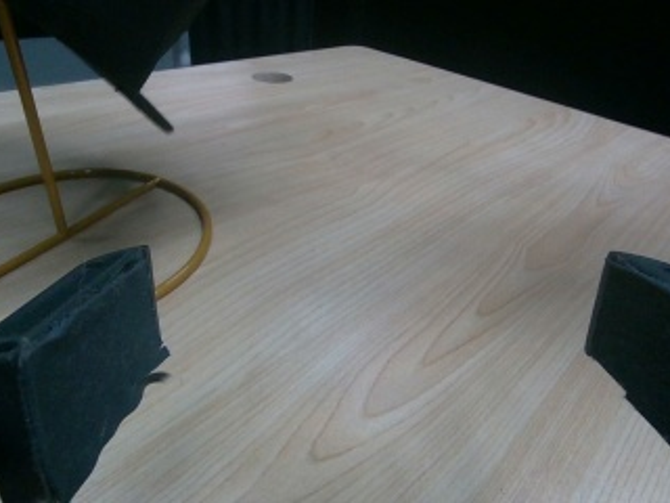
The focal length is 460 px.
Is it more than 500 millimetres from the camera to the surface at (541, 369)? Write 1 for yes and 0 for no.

0

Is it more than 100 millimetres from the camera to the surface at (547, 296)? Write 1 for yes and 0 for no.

1

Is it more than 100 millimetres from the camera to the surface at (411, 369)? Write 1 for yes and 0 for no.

1

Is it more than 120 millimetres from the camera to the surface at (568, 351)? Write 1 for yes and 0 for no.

1

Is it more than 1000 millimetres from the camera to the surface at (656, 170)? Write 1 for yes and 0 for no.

0

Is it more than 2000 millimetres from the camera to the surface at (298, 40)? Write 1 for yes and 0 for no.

1

